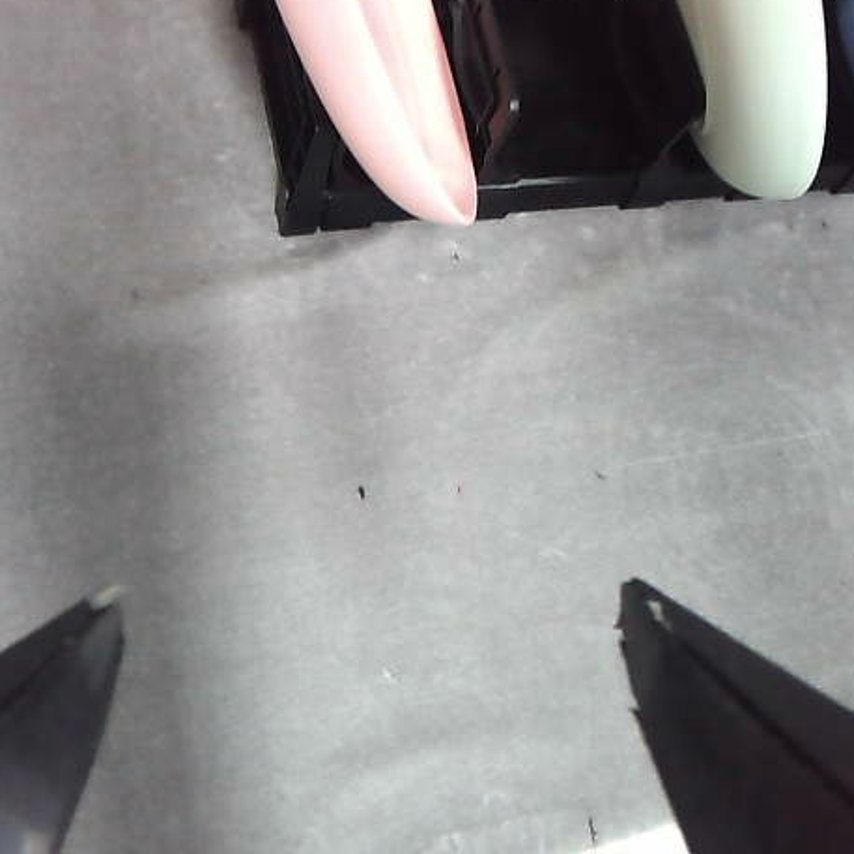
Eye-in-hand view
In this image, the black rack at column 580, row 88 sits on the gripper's right.
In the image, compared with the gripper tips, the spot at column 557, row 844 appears lower.
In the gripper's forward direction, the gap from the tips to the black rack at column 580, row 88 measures 344 mm.
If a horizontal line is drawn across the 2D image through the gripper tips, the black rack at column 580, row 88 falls above it.
